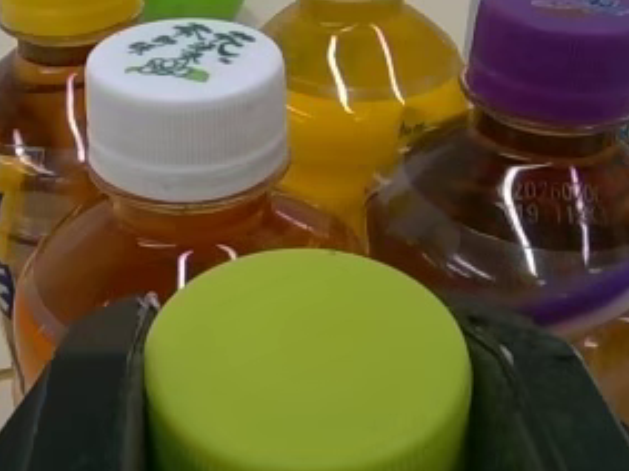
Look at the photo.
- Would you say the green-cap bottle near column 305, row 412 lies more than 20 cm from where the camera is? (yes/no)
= no
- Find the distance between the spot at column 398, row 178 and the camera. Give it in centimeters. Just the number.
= 17.1
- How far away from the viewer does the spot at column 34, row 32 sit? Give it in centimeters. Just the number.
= 17.2
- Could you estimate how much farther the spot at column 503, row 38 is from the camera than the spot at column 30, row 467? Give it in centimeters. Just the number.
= 8.2
